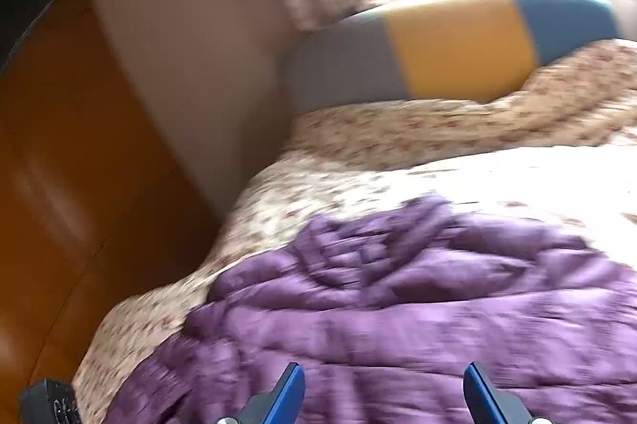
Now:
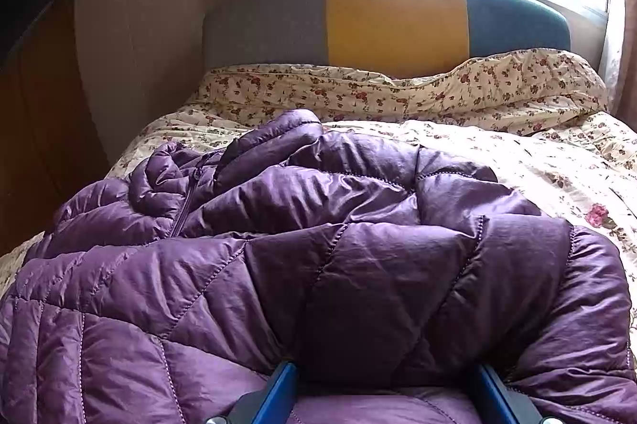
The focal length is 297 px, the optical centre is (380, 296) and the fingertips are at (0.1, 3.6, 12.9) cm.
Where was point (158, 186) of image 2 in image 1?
[334, 261]
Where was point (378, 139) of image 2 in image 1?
[499, 220]
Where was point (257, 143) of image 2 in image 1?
[409, 228]
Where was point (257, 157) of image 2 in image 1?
[414, 241]
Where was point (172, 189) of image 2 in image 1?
[348, 264]
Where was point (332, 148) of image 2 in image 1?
[469, 232]
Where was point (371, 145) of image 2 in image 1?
[497, 228]
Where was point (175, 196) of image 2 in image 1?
[354, 271]
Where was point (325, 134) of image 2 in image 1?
[457, 218]
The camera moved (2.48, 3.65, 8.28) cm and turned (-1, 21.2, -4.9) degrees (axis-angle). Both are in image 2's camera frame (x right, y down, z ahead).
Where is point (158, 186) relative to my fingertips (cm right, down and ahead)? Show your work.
In image 1: (334, 261)
Lens distortion: too large to triangulate
Depth by eye ≈ 16.4 cm
Right of the camera ≈ -16.6 cm
Down from the camera ≈ -8.3 cm
Offset = (right, down, depth) - fingertips = (-16.6, -8.3, 16.4) - (0.1, 3.6, 12.9) = (-16.7, -11.9, 3.5) cm
Would closing now pinch that exact spot? no
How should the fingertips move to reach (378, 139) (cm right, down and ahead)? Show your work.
In image 1: (499, 220)
Lens distortion: too large to triangulate
Depth by eye ≈ 17.5 cm
Right of the camera ≈ -0.2 cm
Down from the camera ≈ -10.4 cm
Offset = (right, down, depth) - fingertips = (-0.2, -10.4, 17.5) - (0.1, 3.6, 12.9) = (-0.3, -14.0, 4.6) cm
Would closing now pinch that exact spot? no
